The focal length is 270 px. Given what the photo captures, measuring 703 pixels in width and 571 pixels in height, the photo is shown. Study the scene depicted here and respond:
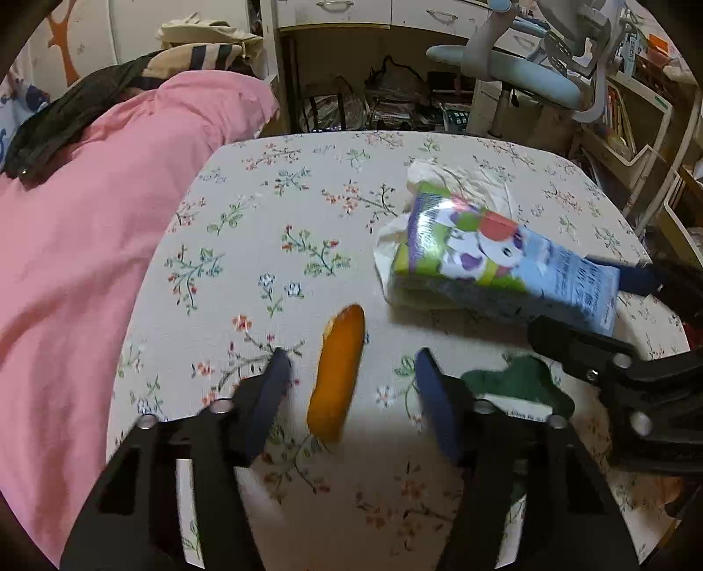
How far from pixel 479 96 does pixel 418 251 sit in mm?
1255

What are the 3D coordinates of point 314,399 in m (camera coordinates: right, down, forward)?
(-0.014, 0.046, 0.102)

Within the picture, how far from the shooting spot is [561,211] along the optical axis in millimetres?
200

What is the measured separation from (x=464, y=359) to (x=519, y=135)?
0.975m

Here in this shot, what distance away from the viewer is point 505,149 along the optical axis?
0.856ft

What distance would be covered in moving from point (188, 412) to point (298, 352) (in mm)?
64

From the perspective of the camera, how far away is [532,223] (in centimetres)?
18.7

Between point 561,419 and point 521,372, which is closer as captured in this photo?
point 561,419

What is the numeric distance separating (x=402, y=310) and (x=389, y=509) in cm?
9.9

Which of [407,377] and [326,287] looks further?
[326,287]

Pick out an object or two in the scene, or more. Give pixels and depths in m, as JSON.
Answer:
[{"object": "floral table", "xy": [264, 246], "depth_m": 0.165}, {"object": "green wrapper", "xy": [519, 384], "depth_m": 0.093}, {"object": "orange wrapper", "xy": [337, 374], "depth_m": 0.108}]

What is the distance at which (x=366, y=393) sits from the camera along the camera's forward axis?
115 millimetres

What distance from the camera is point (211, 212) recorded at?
18.6 cm

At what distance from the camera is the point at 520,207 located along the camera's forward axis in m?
0.198

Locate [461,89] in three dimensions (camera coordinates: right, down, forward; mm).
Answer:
(604, -1059, 1087)

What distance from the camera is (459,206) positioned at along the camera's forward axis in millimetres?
108

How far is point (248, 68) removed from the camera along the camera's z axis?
22.29 inches

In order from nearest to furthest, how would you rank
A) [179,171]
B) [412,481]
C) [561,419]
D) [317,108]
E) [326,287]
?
[561,419], [412,481], [326,287], [179,171], [317,108]
